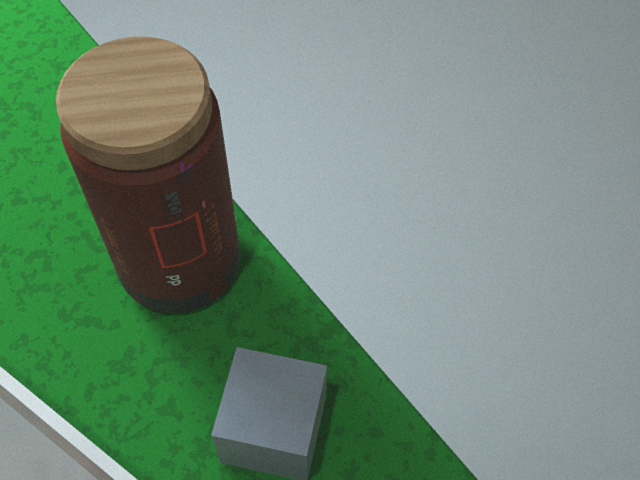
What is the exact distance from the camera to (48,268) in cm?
48.0

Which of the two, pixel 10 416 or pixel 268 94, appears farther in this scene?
pixel 268 94

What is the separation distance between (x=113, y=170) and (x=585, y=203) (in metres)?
1.096

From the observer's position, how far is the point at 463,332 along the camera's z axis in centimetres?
121.5

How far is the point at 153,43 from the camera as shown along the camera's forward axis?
368 mm

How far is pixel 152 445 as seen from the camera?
1.409 feet

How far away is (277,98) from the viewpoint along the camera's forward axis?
143.0cm

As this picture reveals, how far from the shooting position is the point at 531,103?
1429mm

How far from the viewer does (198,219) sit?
0.394 metres

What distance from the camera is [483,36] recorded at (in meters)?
1.506

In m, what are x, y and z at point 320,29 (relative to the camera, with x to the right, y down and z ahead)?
(0.001, -0.374, 1.511)

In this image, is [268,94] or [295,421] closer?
[295,421]

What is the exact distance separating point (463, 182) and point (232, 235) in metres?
0.949

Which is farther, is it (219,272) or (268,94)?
(268,94)

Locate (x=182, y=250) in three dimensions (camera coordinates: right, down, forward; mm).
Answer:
(-66, 5, 407)

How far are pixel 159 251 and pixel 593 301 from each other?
0.968 meters

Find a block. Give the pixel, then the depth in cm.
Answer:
[270, 414], 39.2 cm

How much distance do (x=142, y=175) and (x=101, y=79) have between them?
4.5 centimetres
